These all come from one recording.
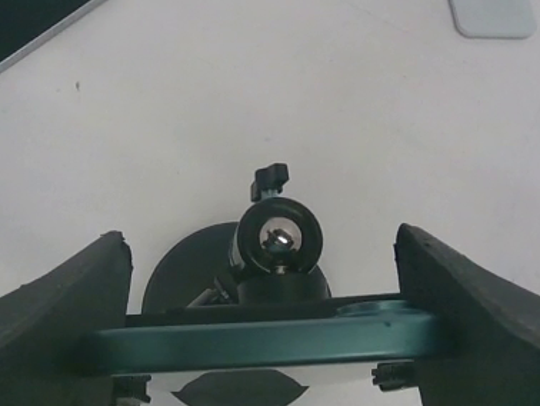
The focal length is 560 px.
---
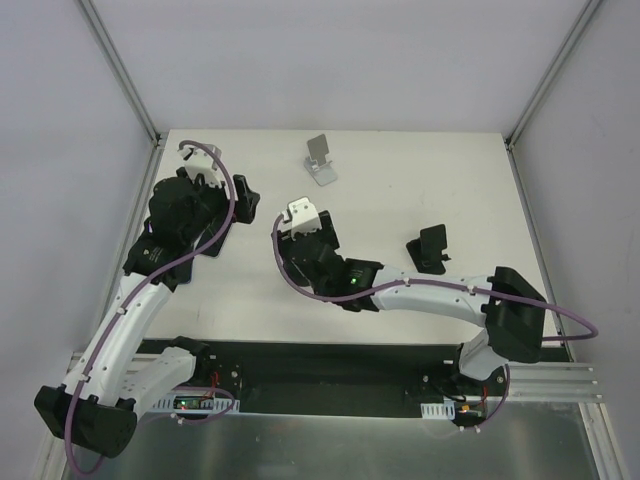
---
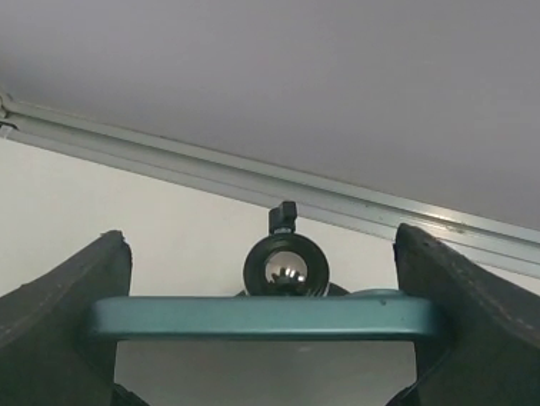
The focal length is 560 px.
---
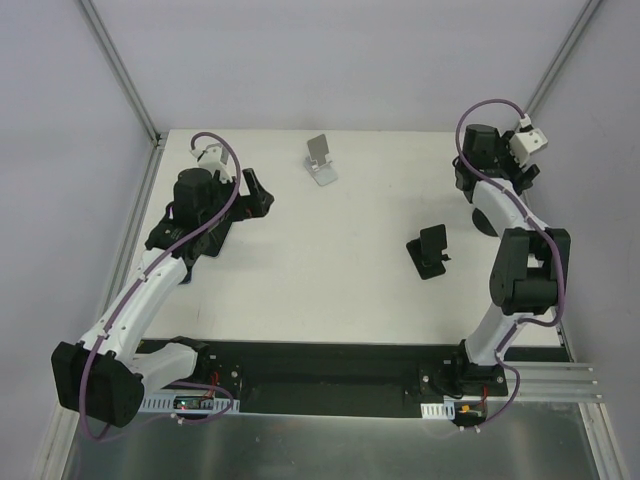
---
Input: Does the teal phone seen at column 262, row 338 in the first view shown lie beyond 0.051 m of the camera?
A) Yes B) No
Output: A)
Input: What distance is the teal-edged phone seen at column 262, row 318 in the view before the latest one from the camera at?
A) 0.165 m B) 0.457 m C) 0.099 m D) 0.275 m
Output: C)
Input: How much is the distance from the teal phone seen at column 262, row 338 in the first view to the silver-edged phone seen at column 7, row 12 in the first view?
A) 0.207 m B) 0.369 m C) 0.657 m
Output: B)
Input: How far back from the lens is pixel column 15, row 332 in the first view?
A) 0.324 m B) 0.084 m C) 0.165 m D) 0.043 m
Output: B)
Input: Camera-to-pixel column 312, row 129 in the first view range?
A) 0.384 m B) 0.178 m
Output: A)
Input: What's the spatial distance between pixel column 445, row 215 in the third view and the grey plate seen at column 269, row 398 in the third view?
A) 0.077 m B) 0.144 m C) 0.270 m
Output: C)
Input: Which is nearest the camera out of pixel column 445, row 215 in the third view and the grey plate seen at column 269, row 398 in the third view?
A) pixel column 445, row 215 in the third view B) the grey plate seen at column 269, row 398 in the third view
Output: B)
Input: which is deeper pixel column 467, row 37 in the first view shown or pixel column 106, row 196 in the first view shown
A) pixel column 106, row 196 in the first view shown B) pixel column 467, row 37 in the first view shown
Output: B)
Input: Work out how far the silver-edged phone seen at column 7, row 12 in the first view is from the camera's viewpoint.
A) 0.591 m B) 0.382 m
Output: B)
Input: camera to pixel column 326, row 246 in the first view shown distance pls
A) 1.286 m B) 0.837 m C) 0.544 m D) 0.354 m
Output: D)
